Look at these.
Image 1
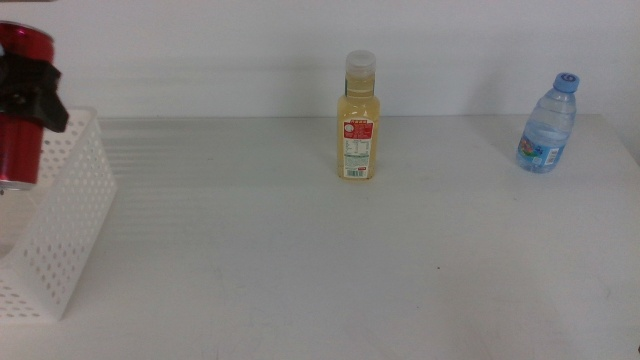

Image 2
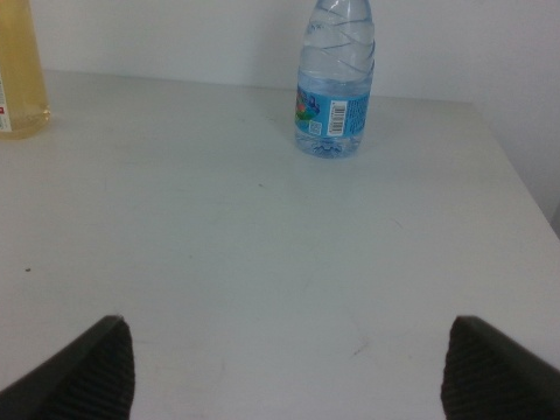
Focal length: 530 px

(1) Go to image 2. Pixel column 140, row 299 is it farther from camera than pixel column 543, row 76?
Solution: nope
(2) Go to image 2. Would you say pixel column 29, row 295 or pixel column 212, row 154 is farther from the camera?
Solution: pixel column 212, row 154
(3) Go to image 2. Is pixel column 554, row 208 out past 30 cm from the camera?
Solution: yep
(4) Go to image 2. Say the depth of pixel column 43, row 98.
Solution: 48.7 cm
